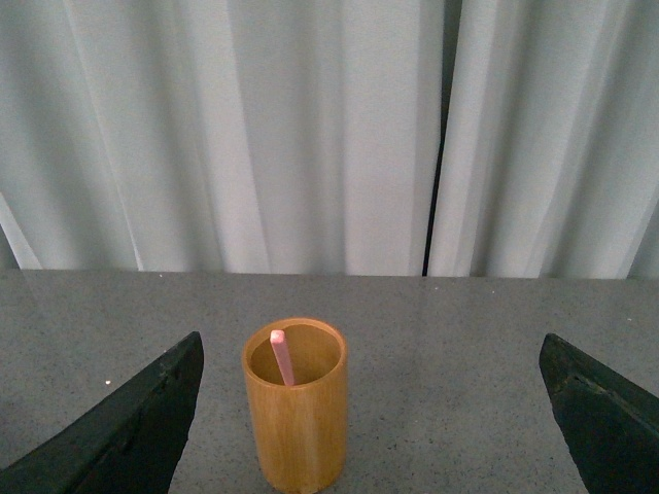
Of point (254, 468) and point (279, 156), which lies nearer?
point (254, 468)

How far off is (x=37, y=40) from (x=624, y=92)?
0.75 meters

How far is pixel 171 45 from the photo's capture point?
51.6 cm

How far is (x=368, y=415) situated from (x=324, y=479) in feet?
0.29

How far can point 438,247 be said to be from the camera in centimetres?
62.5

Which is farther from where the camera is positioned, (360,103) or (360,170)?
(360,170)

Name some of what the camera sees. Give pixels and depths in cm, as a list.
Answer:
- holder (297, 409): 29.2 cm

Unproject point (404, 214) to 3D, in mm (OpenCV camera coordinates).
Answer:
(105, -54, 586)

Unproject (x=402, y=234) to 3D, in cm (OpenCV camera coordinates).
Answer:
(10.5, -2.7, 60.4)

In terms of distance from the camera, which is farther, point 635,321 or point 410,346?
point 635,321

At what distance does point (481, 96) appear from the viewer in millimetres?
497

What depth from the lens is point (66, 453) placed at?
0.06m

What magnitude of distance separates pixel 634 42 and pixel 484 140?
20.2cm

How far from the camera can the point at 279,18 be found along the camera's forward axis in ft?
1.55

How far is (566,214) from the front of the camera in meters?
0.63

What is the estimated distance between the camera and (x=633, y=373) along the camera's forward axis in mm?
463

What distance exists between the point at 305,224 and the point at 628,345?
45.2 centimetres

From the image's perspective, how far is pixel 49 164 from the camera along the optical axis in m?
0.59
